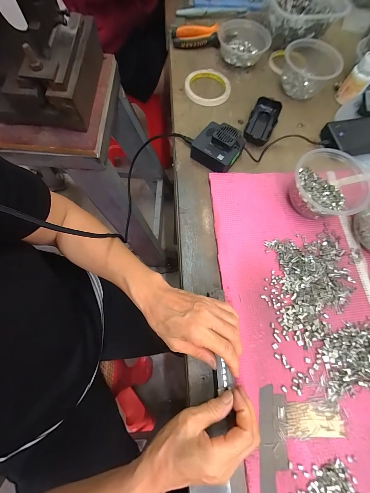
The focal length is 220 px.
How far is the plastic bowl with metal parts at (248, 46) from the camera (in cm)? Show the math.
Edge pixels: (218, 39), (272, 39)
Physical size ≈ 12.1 cm
Apparent size = 272 − 218 = 54 px
Depth = focal length × physical size / apparent size = 220 × 12.1 / 54 = 49.3 cm
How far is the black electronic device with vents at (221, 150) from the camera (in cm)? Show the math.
Edge pixels: (232, 126), (205, 167)
Physical size ≈ 8.9 cm
Apparent size = √((232 − 205)² + (167 − 126)²) = 49 px
Depth = focal length × physical size / apparent size = 220 × 8.9 / 49 = 40.0 cm
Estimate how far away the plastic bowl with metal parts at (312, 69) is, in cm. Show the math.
Edge pixels: (282, 70), (342, 70)
Physical size ≈ 12.7 cm
Apparent size = 342 − 282 = 60 px
Depth = focal length × physical size / apparent size = 220 × 12.7 / 60 = 46.6 cm
